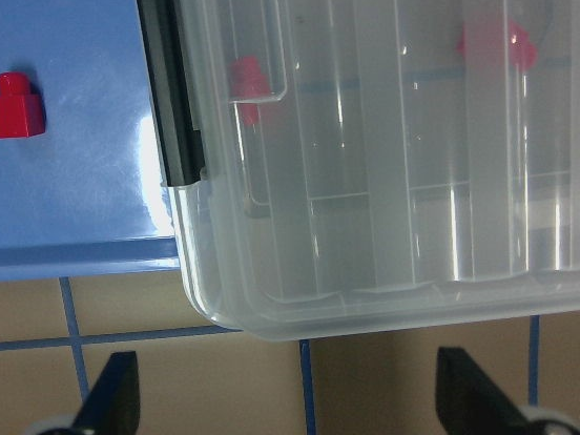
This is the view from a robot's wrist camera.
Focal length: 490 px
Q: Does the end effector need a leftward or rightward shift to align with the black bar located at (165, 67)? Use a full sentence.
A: With the gripper as reference, the black bar located at (165, 67) sits to the left.
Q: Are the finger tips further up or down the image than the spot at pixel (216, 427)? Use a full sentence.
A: In the image, the finger tips appear further up.
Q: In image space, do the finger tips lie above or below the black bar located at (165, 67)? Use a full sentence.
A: In the frame, the finger tips are below the black bar located at (165, 67).
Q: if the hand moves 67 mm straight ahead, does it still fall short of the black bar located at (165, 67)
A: yes
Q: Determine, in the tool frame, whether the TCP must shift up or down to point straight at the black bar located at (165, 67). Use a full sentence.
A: In the gripper's own frame, pointing straight at the black bar located at (165, 67) requires the gripper to move up.
